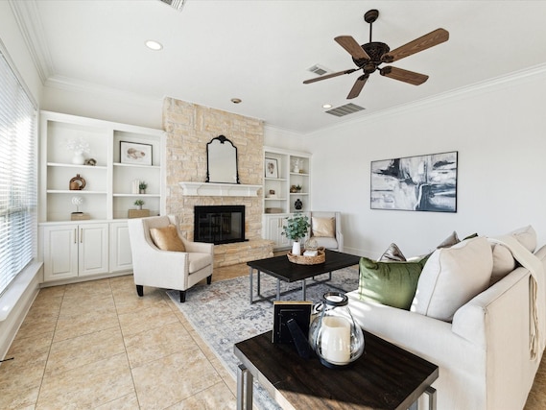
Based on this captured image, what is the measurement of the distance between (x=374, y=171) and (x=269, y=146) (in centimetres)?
223

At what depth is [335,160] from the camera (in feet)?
18.3

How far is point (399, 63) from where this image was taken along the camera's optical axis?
3060 mm

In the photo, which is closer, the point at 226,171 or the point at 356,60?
the point at 356,60

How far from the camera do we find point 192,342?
82.8 inches

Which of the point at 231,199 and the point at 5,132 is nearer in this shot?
the point at 5,132

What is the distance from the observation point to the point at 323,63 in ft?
9.98

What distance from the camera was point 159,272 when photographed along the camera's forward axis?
2886mm

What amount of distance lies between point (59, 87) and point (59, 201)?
5.18 ft

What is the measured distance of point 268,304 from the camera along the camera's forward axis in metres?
2.85

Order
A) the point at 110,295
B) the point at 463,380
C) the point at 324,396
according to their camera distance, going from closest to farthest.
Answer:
the point at 324,396 → the point at 463,380 → the point at 110,295

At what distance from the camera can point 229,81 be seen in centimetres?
353

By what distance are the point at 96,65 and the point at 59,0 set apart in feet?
3.66

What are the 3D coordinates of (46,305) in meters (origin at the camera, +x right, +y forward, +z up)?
(-2.43, 2.70, -1.08)

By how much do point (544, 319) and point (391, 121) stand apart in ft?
12.2

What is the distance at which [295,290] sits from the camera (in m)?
3.21

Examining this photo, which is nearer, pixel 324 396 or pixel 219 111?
pixel 324 396

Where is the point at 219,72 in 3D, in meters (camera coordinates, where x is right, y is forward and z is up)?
(-0.69, 3.29, 1.70)

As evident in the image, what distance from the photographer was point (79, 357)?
6.14 ft

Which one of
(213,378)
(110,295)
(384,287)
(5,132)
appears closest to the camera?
(384,287)

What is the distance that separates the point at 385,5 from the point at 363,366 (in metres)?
2.59

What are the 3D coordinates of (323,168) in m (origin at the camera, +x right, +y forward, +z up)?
(1.14, 5.84, 0.82)

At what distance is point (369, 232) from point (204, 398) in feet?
13.6
